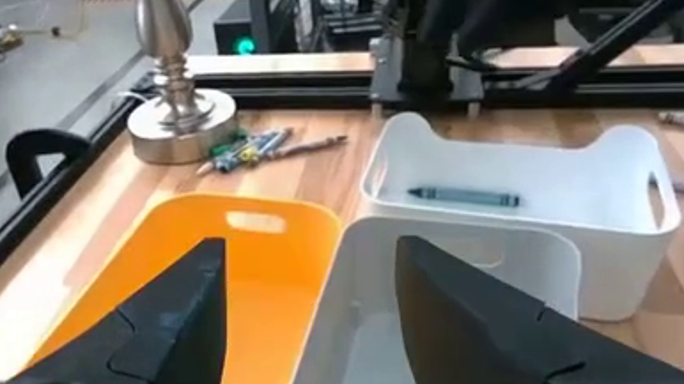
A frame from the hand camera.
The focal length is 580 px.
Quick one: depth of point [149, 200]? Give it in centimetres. 55.4 centimetres from the camera.
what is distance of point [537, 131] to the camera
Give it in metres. 0.623 metres or so.
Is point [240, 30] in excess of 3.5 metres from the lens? No
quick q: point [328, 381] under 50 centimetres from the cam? Yes
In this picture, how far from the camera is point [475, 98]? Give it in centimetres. It's 65.6 centimetres away.
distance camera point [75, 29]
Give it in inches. Approximately 154.0 inches.
